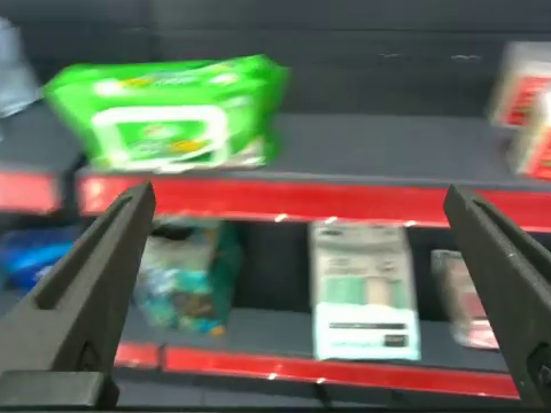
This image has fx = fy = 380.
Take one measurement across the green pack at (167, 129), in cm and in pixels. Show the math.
Actual span ≈ 11.1 cm
Edge pixels: (164, 62), (170, 172)
Apparent span = √((170 - 164)² + (172 - 62)²) = 110 px
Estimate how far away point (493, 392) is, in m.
0.655
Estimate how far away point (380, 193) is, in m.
0.382
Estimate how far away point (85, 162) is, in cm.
43.6
